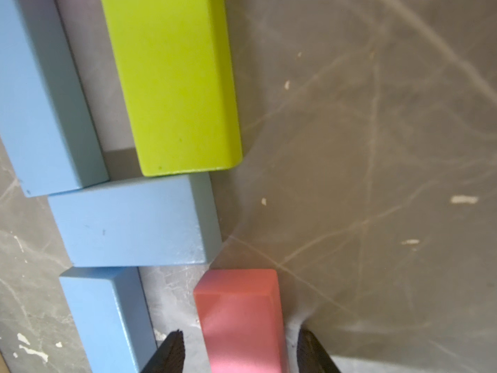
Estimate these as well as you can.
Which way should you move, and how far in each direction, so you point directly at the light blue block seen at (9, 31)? 7.2 centimetres to the left, then 10.1 centimetres up.
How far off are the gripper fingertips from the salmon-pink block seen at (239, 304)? 2.6 centimetres.
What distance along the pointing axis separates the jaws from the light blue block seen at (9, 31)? 2.7 centimetres.
